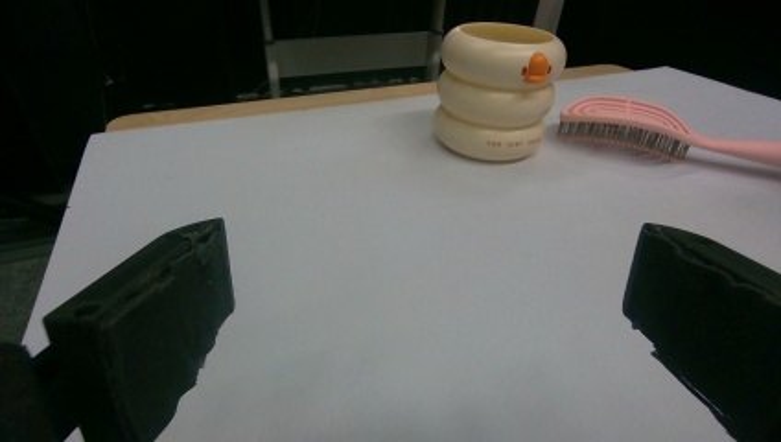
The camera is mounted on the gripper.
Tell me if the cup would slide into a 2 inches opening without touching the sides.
No.
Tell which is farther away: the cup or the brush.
The brush.
